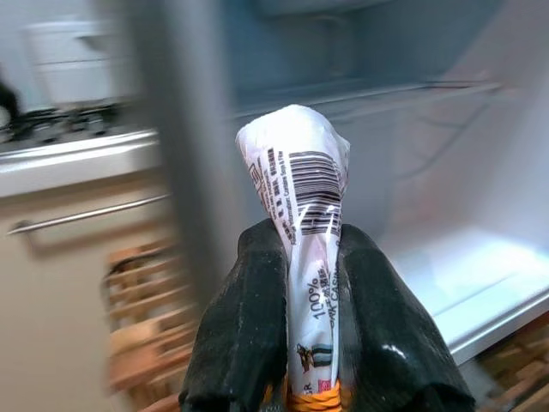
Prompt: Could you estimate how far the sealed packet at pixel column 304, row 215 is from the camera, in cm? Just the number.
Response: 7.8

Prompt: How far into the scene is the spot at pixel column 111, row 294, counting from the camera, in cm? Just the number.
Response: 48.5

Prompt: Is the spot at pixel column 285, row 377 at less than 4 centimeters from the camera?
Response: No.

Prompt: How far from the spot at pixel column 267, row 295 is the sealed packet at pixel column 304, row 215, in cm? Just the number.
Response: 2.3

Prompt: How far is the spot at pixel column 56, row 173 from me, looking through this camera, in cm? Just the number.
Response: 49.7

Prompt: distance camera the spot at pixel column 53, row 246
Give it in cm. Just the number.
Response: 53.5

